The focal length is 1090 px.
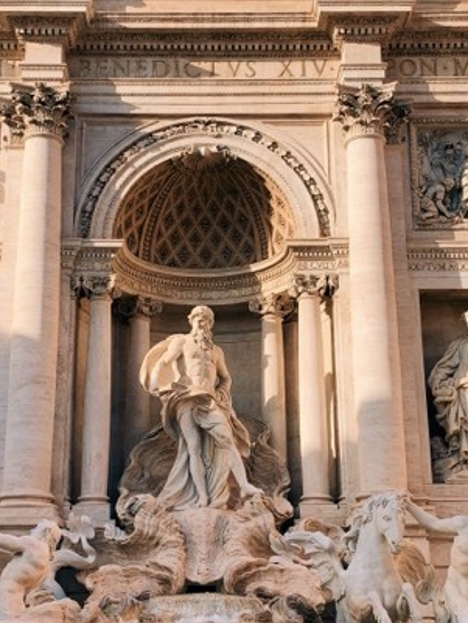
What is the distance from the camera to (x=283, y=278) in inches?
837

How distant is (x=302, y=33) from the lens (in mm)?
21296

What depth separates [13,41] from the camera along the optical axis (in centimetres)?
2110

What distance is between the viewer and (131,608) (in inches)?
608

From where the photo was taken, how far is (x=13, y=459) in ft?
60.8

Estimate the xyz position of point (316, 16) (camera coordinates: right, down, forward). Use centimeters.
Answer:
(157, -563, 2090)

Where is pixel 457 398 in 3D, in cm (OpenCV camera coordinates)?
(406, 158, 1987)

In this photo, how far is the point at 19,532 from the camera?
1787cm

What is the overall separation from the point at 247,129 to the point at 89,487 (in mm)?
7482

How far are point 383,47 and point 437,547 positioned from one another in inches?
376

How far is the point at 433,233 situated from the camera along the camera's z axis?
20.7 metres

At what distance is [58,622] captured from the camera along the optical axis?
13.6 meters

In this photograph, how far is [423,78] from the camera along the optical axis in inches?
851

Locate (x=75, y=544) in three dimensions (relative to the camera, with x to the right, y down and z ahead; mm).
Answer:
(-2540, 3734, 17305)

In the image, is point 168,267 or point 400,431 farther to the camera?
point 168,267

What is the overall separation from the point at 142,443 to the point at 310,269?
4.47m

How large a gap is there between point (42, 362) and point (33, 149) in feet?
13.4

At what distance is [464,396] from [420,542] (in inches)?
115

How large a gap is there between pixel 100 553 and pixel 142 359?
4.63 metres
